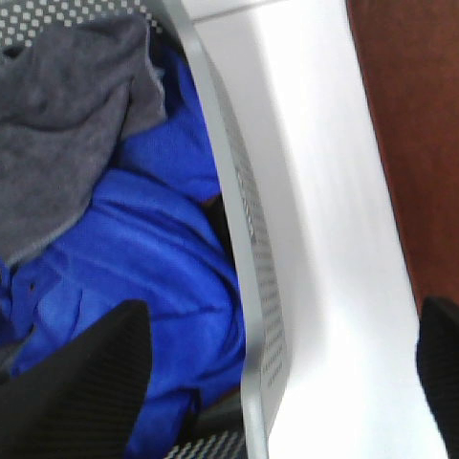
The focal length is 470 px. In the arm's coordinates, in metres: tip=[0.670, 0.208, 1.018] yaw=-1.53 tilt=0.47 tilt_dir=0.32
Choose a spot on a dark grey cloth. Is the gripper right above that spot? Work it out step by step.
Dark grey cloth: pixel (51, 134)
Where the gripper would land: (322, 274)
Gap right in the image ≈ -0.209 m
Gap up in the image ≈ 0.109 m
Image right, in the arm's axes = (cos(yaw), sin(yaw)) = (cos(-1.53), sin(-1.53)) = (0.041, -0.999)
Image up, in the arm's axes = (-sin(yaw), cos(yaw)) = (0.999, 0.041)
Move = gap right · image right + gap up · image up = -0.209 · (0.041, -0.999) + 0.109 · (0.999, 0.041) = (0.100, 0.213) m
Target = tip + move = (0.670, 0.208) + (0.100, 0.213) = (0.770, 0.421) m
Distance to move = √(0.100² + 0.213²) = 0.235 m
Lined up (within 0.02 m)? 0.235 ≥ 0.02, so no
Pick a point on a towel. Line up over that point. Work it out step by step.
Towel: pixel (151, 258)
Where the gripper would land: (322, 274)
Gap right in the image ≈ -0.116 m
Gap up in the image ≈ 0.014 m
Image right, in the arm's axes = (cos(yaw), sin(yaw)) = (cos(-1.53), sin(-1.53)) = (0.041, -0.999)
Image up, in the arm's axes = (-sin(yaw), cos(yaw)) = (0.999, 0.041)
Move = gap right · image right + gap up · image up = -0.116 · (0.041, -0.999) + 0.014 · (0.999, 0.041) = (0.009, 0.116) m
Target = tip + move = (0.670, 0.208) + (0.009, 0.116) = (0.679, 0.324) m
Distance to move = √(0.009² + 0.116²) = 0.116 m
Lined up before moving (within 0.02 m)? 0.116 ≥ 0.02, so no
